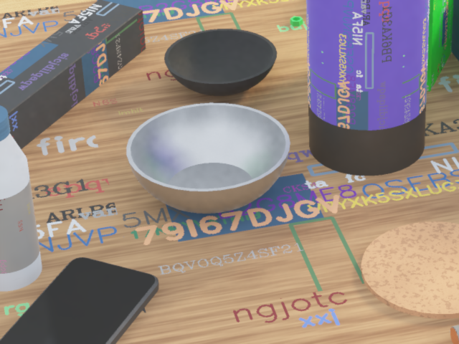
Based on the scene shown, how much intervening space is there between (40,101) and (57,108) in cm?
2.6

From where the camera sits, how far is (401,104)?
1.104 meters

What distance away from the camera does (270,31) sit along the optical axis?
132.6cm

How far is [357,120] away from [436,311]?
0.582ft

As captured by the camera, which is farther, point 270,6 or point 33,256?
point 270,6

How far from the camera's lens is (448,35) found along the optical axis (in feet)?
4.126

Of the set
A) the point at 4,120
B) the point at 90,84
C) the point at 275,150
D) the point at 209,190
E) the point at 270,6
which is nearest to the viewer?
the point at 4,120

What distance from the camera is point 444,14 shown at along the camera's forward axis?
122.9cm

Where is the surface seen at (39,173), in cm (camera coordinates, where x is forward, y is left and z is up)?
(115.5, 14.4, -0.1)

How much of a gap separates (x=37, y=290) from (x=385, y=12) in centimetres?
30.5

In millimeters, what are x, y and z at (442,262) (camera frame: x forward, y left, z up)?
(1033, -144, -61)

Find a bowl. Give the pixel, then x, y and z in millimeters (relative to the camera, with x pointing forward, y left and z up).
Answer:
(209, 156), at (1150, 15, 12)

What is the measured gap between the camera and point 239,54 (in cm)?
127.4

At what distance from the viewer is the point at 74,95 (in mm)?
1229

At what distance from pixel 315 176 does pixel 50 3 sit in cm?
172.5

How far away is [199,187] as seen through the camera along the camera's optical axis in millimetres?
1122

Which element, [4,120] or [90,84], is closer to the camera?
[4,120]

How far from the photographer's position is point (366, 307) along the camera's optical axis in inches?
39.52
